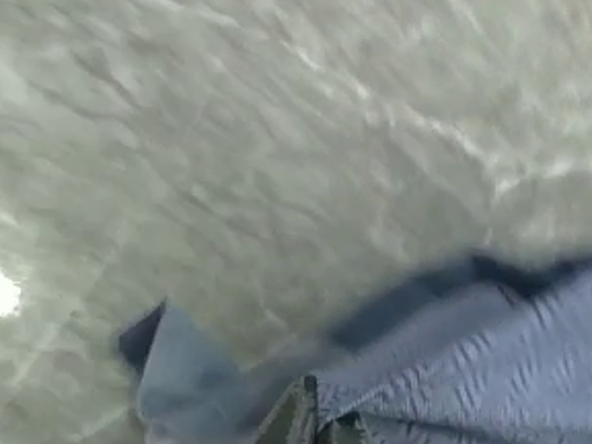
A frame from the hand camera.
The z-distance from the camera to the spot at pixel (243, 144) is 0.38 meters.
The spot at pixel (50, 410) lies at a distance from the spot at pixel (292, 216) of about 0.14 meters.
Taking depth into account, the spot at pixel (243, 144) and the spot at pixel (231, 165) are 0.01 meters apart.
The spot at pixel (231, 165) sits 0.38 meters from the camera.
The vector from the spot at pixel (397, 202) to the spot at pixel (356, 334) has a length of 0.07 meters.
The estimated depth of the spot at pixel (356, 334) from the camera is 0.39 meters.
